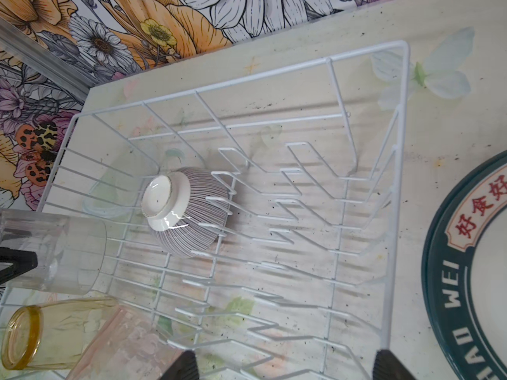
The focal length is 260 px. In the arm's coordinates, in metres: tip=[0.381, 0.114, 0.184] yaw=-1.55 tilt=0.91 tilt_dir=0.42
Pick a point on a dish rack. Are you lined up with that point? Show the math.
Dish rack: at (278, 305)
Going straight down, the gripper lands at: (367, 335)
Offset right in the image ≈ -0.090 m
Offset up in the image ≈ 0.027 m
Image right, in the arm's axes = (cos(yaw), sin(yaw)) = (cos(-1.55), sin(-1.55)) = (0.021, -1.000)
Image up, in the arm's axes = (-sin(yaw), cos(yaw)) = (1.000, 0.021)
Move = offset right · image right + offset up · image up = -0.090 · (0.021, -1.000) + 0.027 · (1.000, 0.021) = (0.025, 0.091) m
New position = tip + move = (0.381, 0.114) + (0.025, 0.091) = (0.406, 0.205) m
Distance to move = √(0.025² + 0.091²) = 0.094 m
Lined up (within 0.02 m)? 0.094 ≥ 0.02, so no
